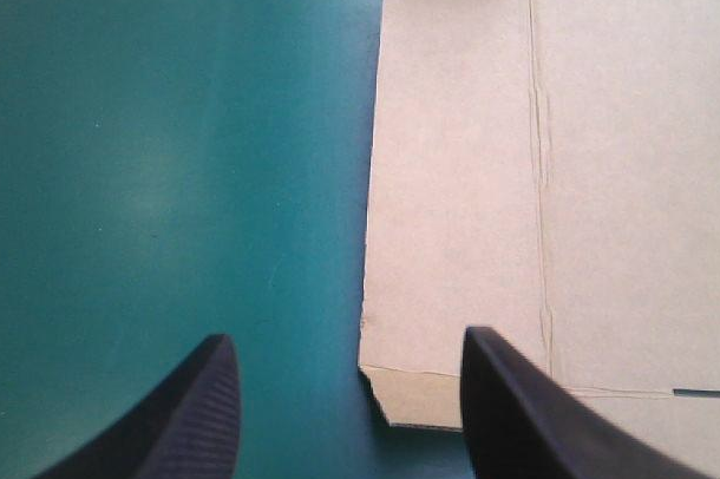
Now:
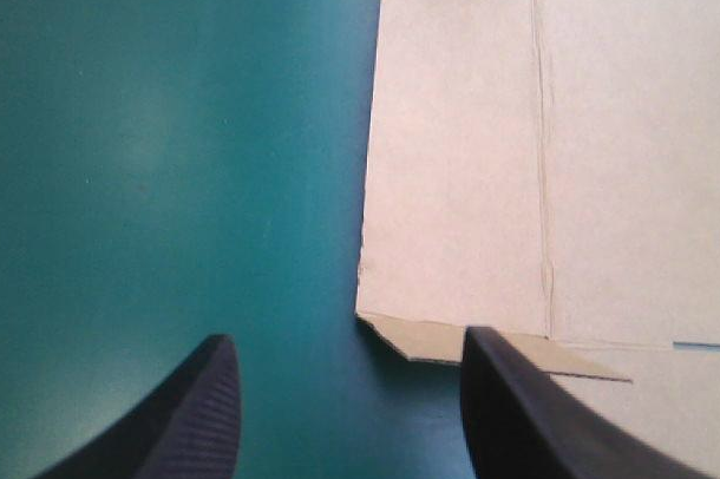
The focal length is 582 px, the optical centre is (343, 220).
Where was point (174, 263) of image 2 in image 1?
[180, 311]
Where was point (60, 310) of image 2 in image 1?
[70, 359]
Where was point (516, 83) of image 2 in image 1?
[512, 132]
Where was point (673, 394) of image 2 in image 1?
[675, 442]
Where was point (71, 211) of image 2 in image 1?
[83, 261]
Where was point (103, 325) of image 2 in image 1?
[110, 373]
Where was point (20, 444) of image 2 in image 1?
out of view
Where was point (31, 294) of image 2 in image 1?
[42, 343]
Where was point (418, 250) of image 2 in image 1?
[418, 297]
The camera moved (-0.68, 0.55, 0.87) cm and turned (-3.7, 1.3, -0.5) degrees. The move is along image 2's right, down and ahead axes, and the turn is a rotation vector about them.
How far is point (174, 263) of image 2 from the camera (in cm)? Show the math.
Same point in image 1: (180, 311)
Lens distortion: small
Without the rotation = (180, 311) rotated by (3.7, -1.3, 0.5) degrees = (166, 272)
Parallax in y = 272 − 263 = 9 px, too small to triangulate
Estimated depth ≈ 32.0 cm
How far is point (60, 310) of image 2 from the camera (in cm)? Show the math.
Same point in image 1: (70, 359)
Lens distortion: small
Without the rotation = (70, 359) rotated by (3.7, -1.3, 0.5) degrees = (56, 319)
Parallax in y = 319 − 310 = 9 px, too small to triangulate
Estimated depth ≈ 31.6 cm
